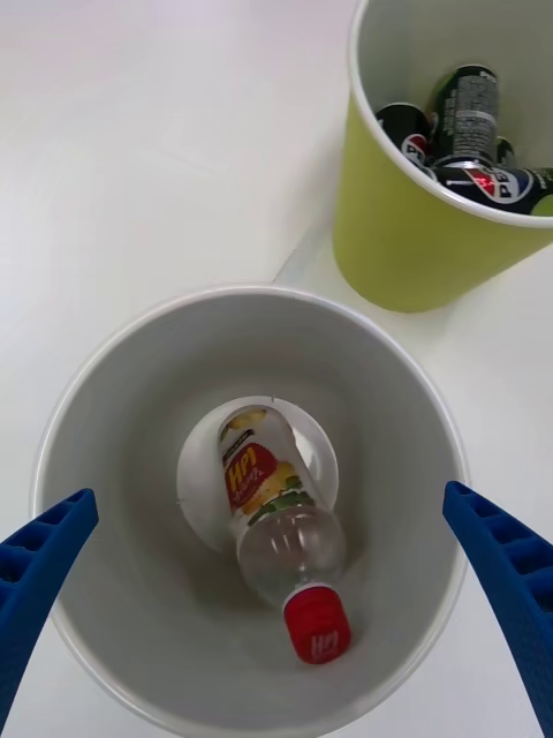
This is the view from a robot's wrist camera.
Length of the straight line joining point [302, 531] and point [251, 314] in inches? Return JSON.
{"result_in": 4.7}

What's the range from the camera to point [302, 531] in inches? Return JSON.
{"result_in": 9.4}

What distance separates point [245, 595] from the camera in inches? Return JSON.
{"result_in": 12.2}

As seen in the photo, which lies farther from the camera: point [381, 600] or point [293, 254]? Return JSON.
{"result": "point [293, 254]"}

